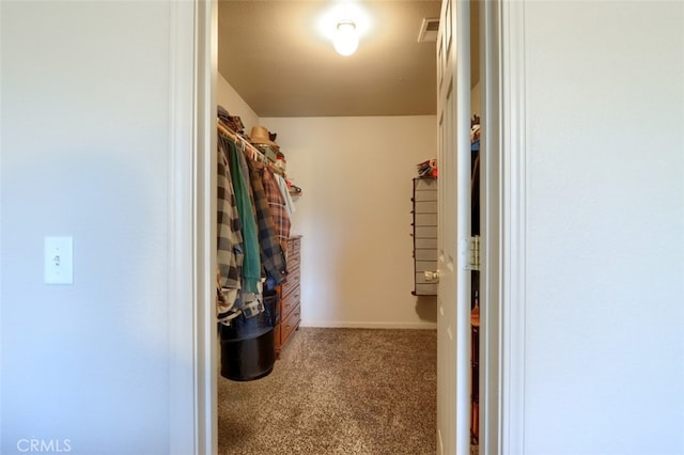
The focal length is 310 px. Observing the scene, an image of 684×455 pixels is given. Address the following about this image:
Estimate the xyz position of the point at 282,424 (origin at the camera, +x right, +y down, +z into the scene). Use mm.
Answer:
(-339, 1126, 1745)

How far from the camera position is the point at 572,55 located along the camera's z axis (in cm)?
66

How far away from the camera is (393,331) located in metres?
3.29

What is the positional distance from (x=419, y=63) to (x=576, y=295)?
6.91 feet

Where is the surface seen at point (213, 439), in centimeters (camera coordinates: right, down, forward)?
(-32, 53, 77)

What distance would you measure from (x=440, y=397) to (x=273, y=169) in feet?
6.78

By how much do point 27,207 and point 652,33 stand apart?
144 centimetres

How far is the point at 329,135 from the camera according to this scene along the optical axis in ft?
11.2

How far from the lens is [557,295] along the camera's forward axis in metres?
0.67

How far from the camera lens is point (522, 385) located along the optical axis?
2.19 ft

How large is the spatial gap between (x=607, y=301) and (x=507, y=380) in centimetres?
28

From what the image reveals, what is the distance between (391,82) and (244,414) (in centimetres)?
267

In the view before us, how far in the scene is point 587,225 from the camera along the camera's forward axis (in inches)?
26.2

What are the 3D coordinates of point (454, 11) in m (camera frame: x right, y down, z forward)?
(0.32, -0.61, 0.86)

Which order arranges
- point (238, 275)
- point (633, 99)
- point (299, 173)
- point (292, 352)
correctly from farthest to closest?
point (299, 173) → point (292, 352) → point (238, 275) → point (633, 99)

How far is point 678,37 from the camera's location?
652mm

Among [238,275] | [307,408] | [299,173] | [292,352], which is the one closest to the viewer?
[238,275]

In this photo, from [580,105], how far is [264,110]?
3040 mm

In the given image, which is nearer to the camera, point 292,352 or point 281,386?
point 281,386

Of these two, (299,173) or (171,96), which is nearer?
(171,96)

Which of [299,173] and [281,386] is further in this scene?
[299,173]

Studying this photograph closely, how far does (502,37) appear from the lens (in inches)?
26.2

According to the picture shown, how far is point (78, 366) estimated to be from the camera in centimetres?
70
